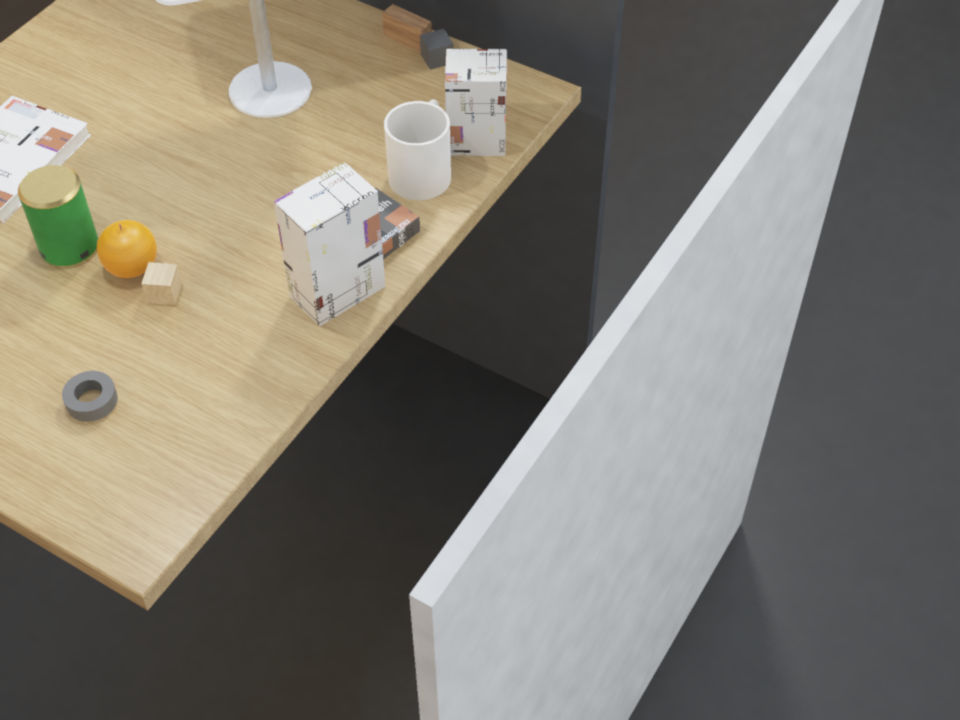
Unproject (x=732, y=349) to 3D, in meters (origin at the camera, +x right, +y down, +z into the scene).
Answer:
(0.306, -0.013, 1.662)

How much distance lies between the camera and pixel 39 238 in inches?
65.77

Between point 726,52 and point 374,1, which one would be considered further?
point 726,52

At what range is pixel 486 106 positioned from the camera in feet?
5.785

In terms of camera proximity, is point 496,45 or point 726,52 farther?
point 726,52

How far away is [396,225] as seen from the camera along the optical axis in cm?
171.3

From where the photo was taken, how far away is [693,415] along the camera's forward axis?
1617 mm

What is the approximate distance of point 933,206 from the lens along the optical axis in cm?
296.1

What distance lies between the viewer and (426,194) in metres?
1.773

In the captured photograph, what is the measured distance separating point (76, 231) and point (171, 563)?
46.4cm

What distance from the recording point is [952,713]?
2235 mm

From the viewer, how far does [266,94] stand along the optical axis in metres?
1.898

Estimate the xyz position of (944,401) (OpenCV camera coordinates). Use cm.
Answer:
(89.1, 8.0, 263.2)

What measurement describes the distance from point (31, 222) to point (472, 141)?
1.859 ft

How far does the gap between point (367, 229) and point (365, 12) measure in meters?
0.567

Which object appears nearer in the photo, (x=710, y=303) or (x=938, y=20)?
(x=710, y=303)

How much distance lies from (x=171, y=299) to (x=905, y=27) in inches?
91.27
